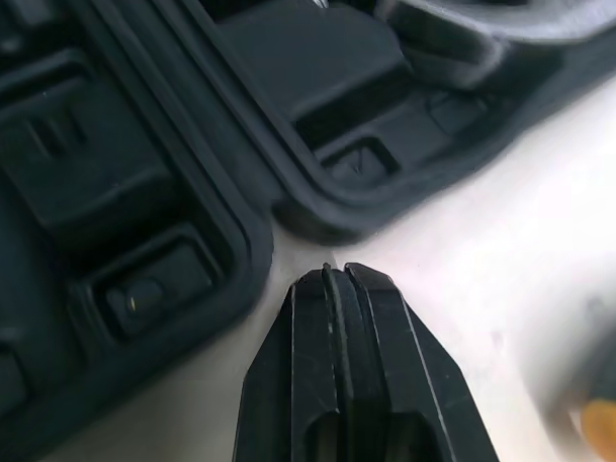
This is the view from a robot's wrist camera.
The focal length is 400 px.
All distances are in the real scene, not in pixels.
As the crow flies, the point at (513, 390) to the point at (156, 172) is 10.9 cm.
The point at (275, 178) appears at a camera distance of 9.3 cm.
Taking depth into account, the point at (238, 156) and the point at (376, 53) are 4.9 cm apart.
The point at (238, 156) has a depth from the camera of 9.3 cm.
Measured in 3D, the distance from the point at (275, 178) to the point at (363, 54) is 4.5 cm.
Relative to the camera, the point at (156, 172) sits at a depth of 9.5 cm.
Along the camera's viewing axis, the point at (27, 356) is 8.6 cm out.
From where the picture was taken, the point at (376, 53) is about 10.8 cm away.
